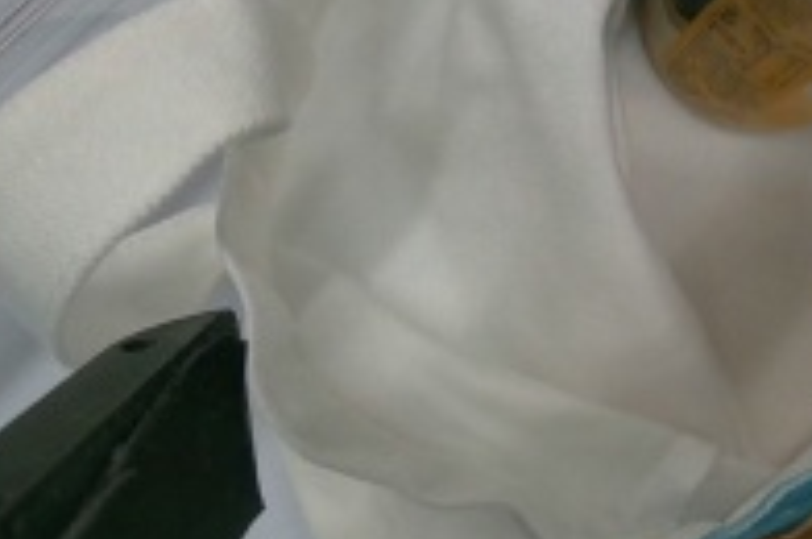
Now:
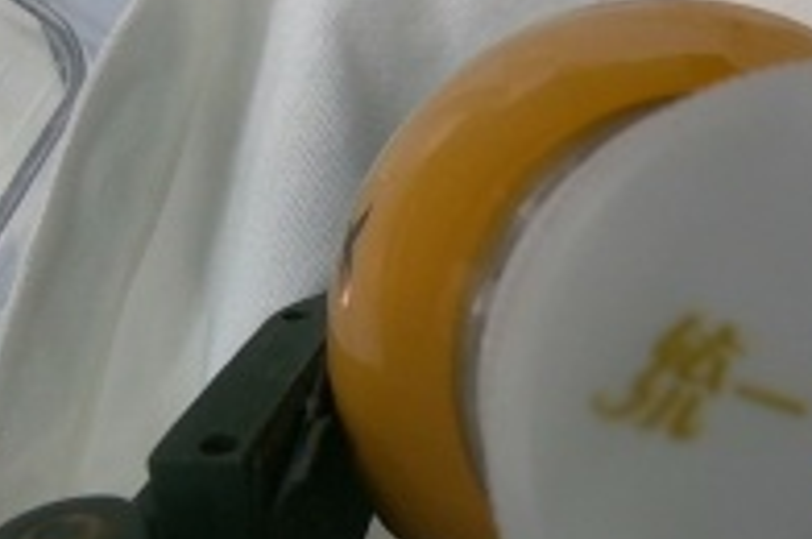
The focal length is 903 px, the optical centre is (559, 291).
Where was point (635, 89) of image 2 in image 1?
out of view
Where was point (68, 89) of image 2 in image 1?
out of view
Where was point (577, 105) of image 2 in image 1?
out of view
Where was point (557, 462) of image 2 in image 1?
out of view
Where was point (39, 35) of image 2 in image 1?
out of view
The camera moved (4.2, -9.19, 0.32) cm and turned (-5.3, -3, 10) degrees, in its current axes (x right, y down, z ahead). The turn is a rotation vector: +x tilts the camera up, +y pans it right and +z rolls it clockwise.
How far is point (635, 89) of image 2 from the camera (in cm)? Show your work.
In image 1: out of view, so can't triangulate
Estimated depth ≈ 7.6 cm
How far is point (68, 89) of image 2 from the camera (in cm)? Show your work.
In image 1: out of view, so can't triangulate
Estimated depth ≈ 20.7 cm
